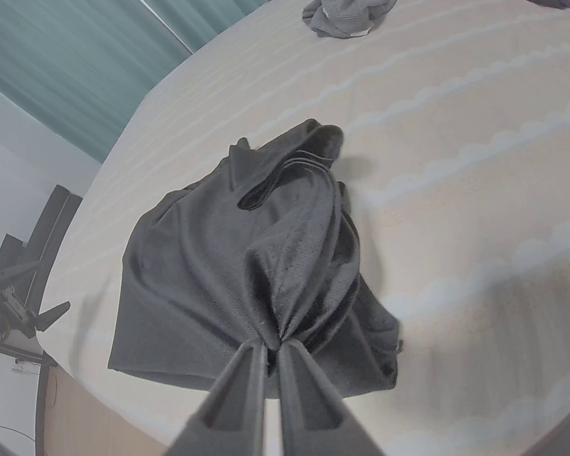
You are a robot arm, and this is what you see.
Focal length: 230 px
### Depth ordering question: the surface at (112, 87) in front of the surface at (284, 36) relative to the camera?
No.

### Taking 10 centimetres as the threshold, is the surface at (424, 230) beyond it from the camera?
Yes.

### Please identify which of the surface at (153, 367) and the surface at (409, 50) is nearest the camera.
The surface at (153, 367).

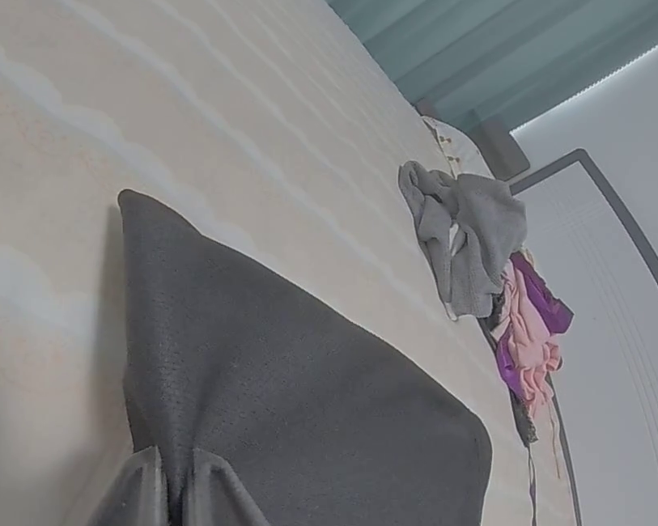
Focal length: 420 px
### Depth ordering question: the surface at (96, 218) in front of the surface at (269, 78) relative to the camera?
Yes.

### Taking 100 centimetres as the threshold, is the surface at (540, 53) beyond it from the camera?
Yes.

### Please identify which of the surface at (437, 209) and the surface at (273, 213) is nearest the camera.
The surface at (273, 213).

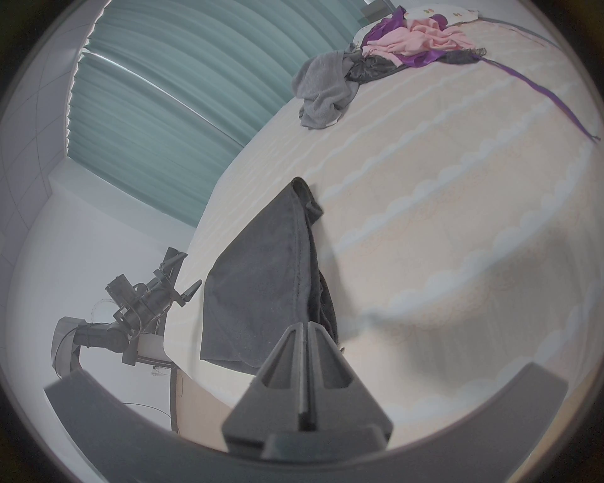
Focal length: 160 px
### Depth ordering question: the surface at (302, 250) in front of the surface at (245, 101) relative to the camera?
Yes.

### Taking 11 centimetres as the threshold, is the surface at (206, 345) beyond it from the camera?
Yes.

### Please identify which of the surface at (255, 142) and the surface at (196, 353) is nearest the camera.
The surface at (196, 353).

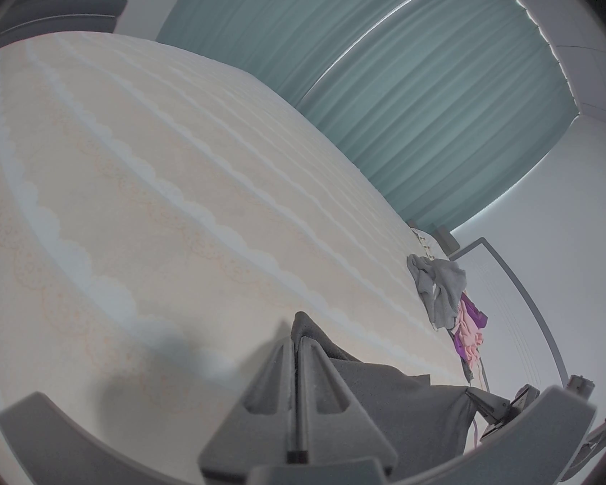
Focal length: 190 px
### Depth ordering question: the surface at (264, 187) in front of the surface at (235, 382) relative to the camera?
No.

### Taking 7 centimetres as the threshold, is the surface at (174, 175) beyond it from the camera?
Yes.

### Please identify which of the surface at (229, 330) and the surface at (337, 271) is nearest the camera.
The surface at (229, 330).

